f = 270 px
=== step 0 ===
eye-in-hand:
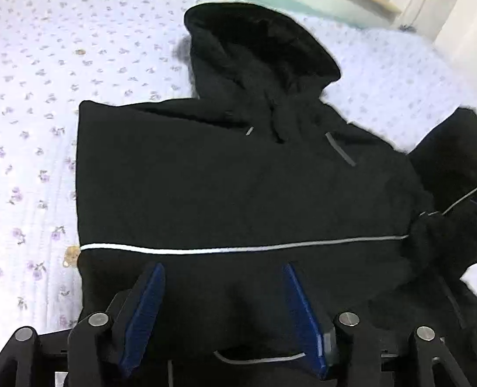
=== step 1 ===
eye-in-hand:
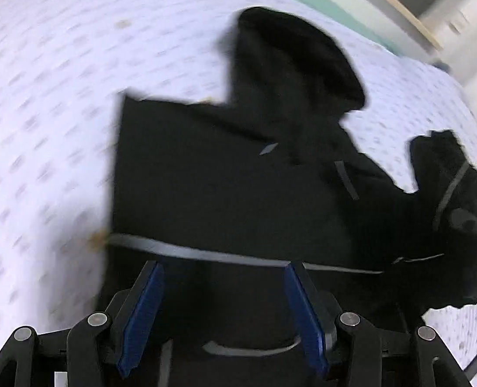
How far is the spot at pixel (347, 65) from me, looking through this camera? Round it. 18in
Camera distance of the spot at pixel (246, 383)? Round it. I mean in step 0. 6in
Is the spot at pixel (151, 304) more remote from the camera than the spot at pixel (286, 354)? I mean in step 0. no
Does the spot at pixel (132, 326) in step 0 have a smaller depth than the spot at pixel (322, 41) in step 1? yes
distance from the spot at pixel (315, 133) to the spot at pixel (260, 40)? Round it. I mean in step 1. 7in
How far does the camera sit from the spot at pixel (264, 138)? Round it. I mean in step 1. 14in
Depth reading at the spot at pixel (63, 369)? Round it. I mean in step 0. 2in
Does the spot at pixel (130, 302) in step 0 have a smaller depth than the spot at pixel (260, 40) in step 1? yes
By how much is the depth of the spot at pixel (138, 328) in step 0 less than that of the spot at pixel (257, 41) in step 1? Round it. 13in
